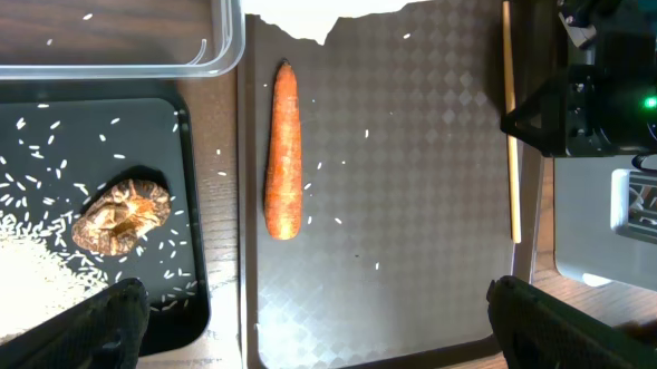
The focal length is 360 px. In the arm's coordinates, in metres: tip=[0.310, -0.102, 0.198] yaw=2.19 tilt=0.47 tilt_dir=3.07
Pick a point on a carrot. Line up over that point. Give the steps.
Carrot: pixel (283, 186)
Spot straight below the gripper: (240, 187)
Error right in the picture ≈ 0.031 m
Error up in the picture ≈ 0.002 m
Picture right, in the arm's axes = (cos(yaw), sin(yaw)) = (cos(2.19), sin(2.19)) = (-0.580, 0.814)
Picture up, in the arm's axes = (-sin(yaw), cos(yaw)) = (-0.814, -0.580)
Move = error right * picture right + error up * picture up = 0.031 * (-0.580, 0.814) + 0.002 * (-0.814, -0.580) = (-0.020, 0.024) m
New position = tip + move = (0.310, -0.102) + (-0.020, 0.024) = (0.290, -0.078) m
Length of the move = sqrt((-0.020)^2 + 0.024^2) = 0.031 m
Lined up already (within 0.02 m)? 0.031 >= 0.02, so no
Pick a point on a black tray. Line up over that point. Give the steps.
Black tray: pixel (144, 102)
Spot straight below the gripper: (240, 187)
Error right in the picture ≈ -0.068 m
Error up in the picture ≈ 0.065 m
Picture right, in the arm's axes = (cos(yaw), sin(yaw)) = (cos(2.19), sin(2.19)) = (-0.580, 0.814)
Picture up, in the arm's axes = (-sin(yaw), cos(yaw)) = (-0.814, -0.580)
Move = error right * picture right + error up * picture up = -0.068 * (-0.580, 0.814) + 0.065 * (-0.814, -0.580) = (-0.013, -0.093) m
New position = tip + move = (0.310, -0.102) + (-0.013, -0.093) = (0.297, -0.195) m
Length of the move = sqrt((-0.013)^2 + (-0.093)^2) = 0.094 m
Lined up already (within 0.02 m)? 0.094 >= 0.02, so no
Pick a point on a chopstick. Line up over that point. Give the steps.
Chopstick: pixel (513, 164)
Spot straight below the gripper: (240, 187)
Error right in the picture ≈ 0.274 m
Error up in the picture ≈ 0.014 m
Picture right, in the arm's axes = (cos(yaw), sin(yaw)) = (cos(2.19), sin(2.19)) = (-0.580, 0.814)
Picture up, in the arm's axes = (-sin(yaw), cos(yaw)) = (-0.814, -0.580)
Move = error right * picture right + error up * picture up = 0.274 * (-0.580, 0.814) + 0.014 * (-0.814, -0.580) = (-0.170, 0.215) m
New position = tip + move = (0.310, -0.102) + (-0.170, 0.215) = (0.140, 0.113) m
Length of the move = sqrt((-0.170)^2 + 0.215^2) = 0.274 m
Lined up already (within 0.02 m)? 0.274 >= 0.02, so no
